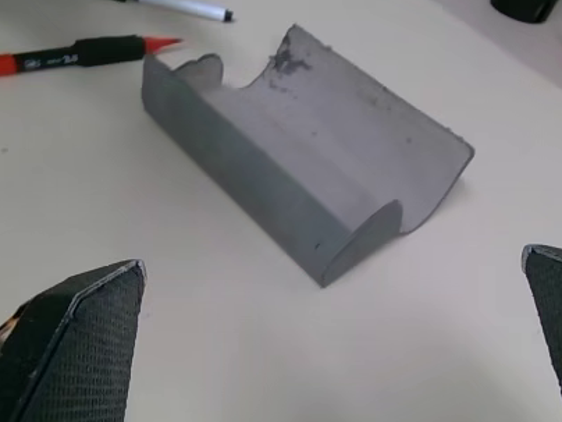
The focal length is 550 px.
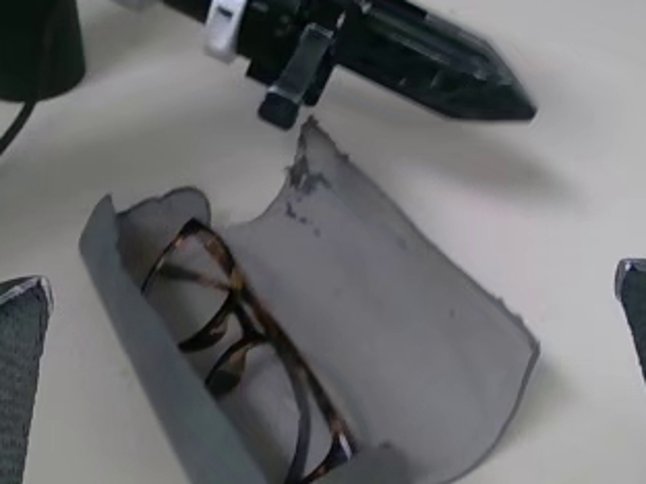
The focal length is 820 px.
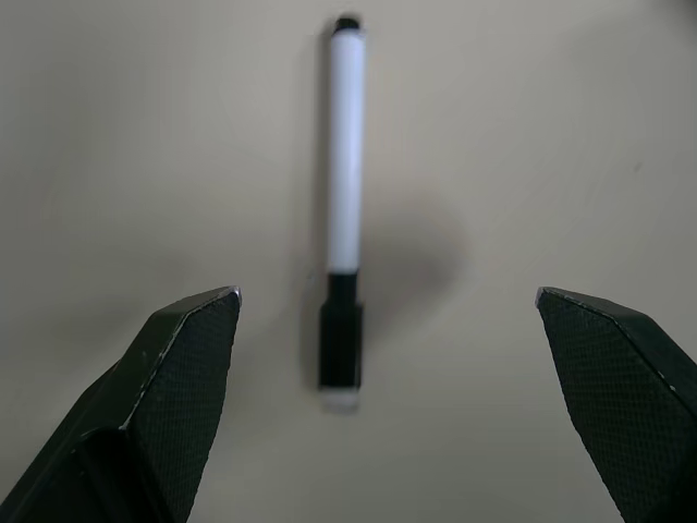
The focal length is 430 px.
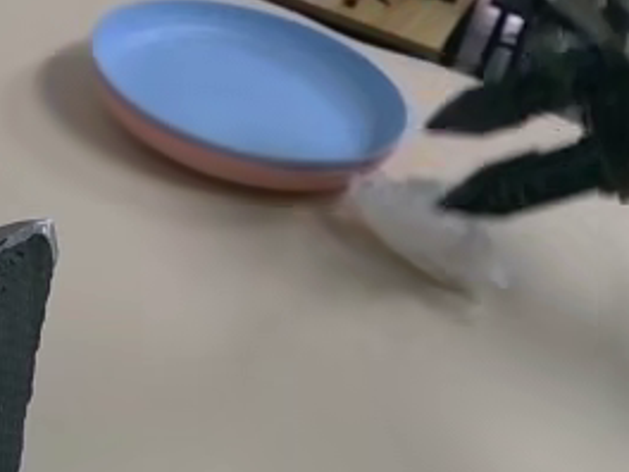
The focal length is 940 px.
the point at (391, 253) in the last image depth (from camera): 0.480 m
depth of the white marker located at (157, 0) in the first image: 0.411 m
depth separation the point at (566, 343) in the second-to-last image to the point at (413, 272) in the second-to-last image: 0.036 m
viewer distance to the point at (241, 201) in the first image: 0.276 m
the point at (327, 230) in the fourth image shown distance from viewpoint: 0.481 m
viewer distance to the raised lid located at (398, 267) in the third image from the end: 0.309 m
